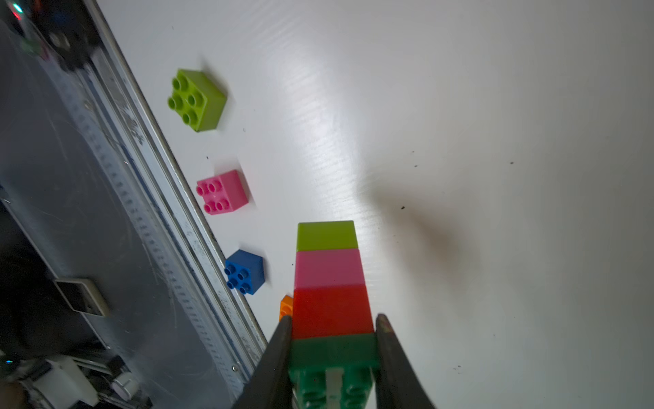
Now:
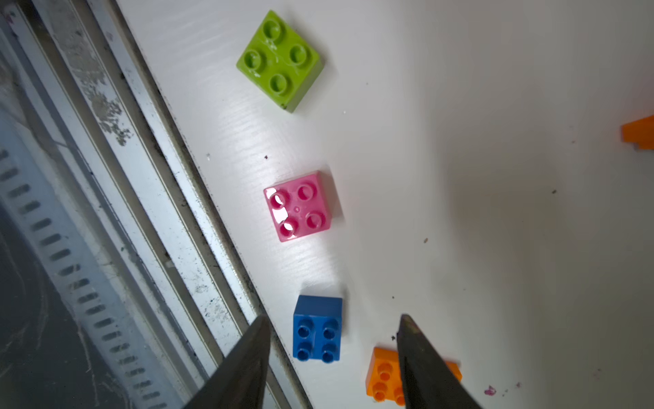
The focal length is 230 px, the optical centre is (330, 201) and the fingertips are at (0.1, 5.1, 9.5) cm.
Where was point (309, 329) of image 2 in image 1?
[231, 271]
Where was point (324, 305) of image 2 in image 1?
[249, 258]
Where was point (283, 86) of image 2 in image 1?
[189, 120]
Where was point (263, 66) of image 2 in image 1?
[180, 107]
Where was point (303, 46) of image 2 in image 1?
[195, 94]
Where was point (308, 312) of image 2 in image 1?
[232, 261]
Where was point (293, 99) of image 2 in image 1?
[202, 125]
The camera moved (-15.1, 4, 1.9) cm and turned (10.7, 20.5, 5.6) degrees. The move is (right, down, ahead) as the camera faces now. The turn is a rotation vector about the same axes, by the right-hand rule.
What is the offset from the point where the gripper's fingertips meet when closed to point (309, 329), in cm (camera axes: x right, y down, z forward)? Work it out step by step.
Same point in image 1: (231, 271)
Lens distortion: small
Corrected for the turn = (231, 271) rotated by (-10.7, -20.5, -5.6) degrees = (105, 369)
Shift in x = 105 - 309 = -204 px
Pixels from centre = 105 - 330 = -225 px
Depth = (focal length * move right - pixels from centre * move ahead) / shift = (230 * (-15.1) - (-225) * 1.9) / (-204) = (-3473 - (-427.5)) / (-204) = -3045.5 / (-204) = 14.9 cm
Right of the camera ≈ -1.3 cm
Down from the camera ≈ 7.8 cm
From the fingertips = (right, down, depth) - fingertips = (-1.3, 7.8, 14.9) - (0.1, 5.1, 9.5) = (-1.4, 2.7, 5.4) cm
Between the fingers? no
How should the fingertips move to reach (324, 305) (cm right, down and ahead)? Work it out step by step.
Same point in image 1: (249, 258)
Lens distortion: small
Corrected for the turn = (249, 258) rotated by (-10.7, -20.5, -5.6) degrees = (136, 342)
Shift in x = 136 - 324 = -188 px
Pixels from centre = 136 - 330 = -194 px
Depth = (focal length * move right - pixels from centre * move ahead) / shift = (230 * (-15.1) - (-194) * 1.9) / (-188) = (-3473 - (-368.6)) / (-188) = -3104.4 / (-188) = 16.5 cm
Right of the camera ≈ -0.4 cm
Down from the camera ≈ 7.0 cm
From the fingertips = (right, down, depth) - fingertips = (-0.4, 7.0, 16.5) - (0.1, 5.1, 9.5) = (-0.5, 1.9, 7.0) cm
Between the fingers? no
